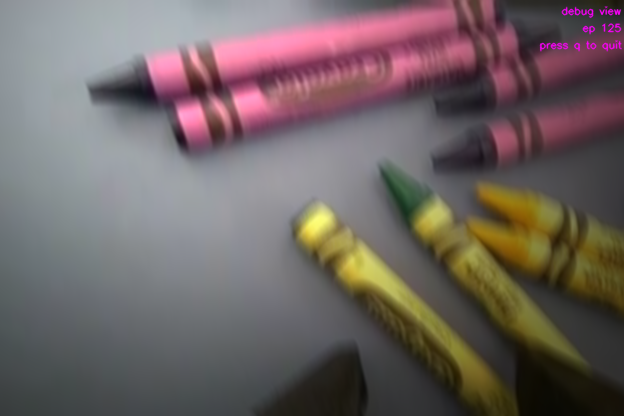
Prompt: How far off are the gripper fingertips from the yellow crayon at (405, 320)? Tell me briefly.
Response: The distance separating the yellow crayon at (405, 320) from the fingertips is 1.3 cm.

